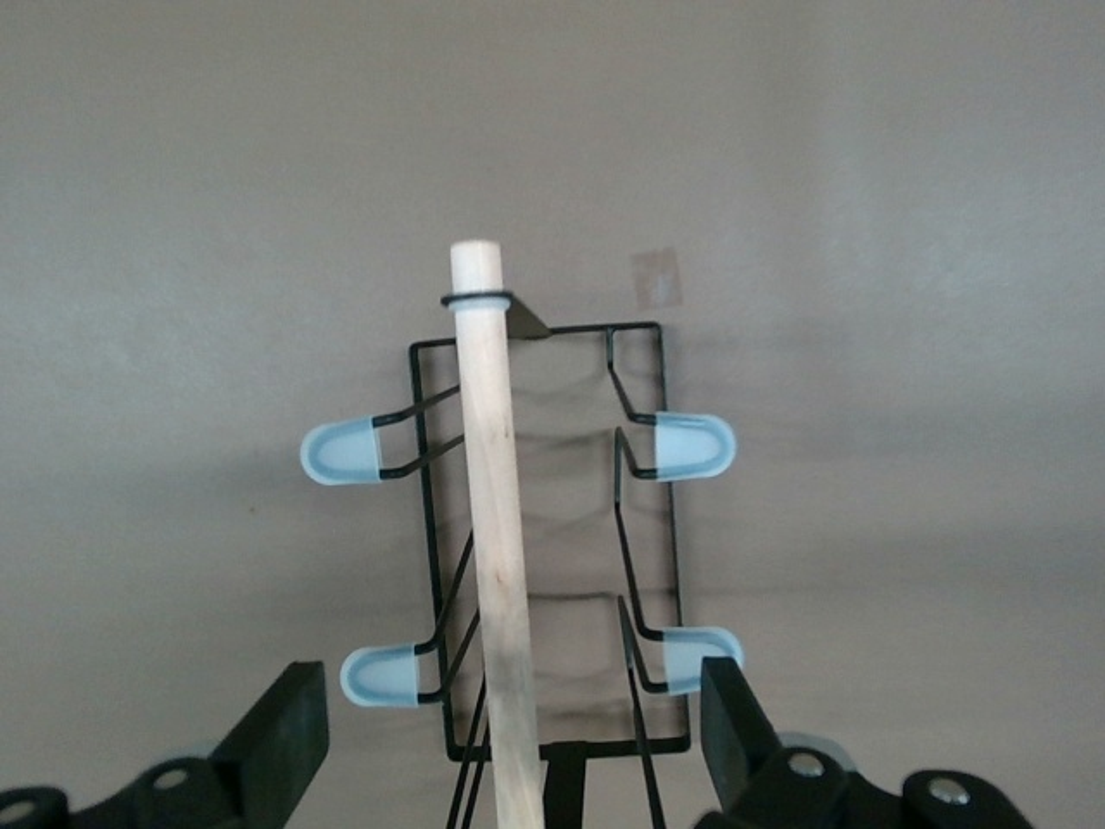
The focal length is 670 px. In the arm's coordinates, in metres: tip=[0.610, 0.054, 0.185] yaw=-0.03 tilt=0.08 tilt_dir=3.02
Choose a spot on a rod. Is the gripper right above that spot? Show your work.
Rod: at (492, 517)
Spot straight below the gripper: (525, 645)
Error right in the picture ≈ -0.008 m
Error up in the picture ≈ 0.036 m
Picture right, in the arm's axes = (cos(yaw), sin(yaw)) = (cos(-0.03), sin(-0.03)) = (1.000, -0.030)
Picture up, in the arm's axes = (-sin(yaw), cos(yaw)) = (0.030, 1.000)
Move = error right × picture right + error up × picture up = -0.008 × (1.000, -0.030) + 0.036 × (0.030, 1.000) = (-0.007, 0.036) m
Target = tip + move = (0.610, 0.054) + (-0.007, 0.036) = (0.603, 0.090) m
Length of the move = √((-0.007)² + 0.036²) = 0.037 m
Lined up (within 0.02 m)? 0.037 ≥ 0.02, so no
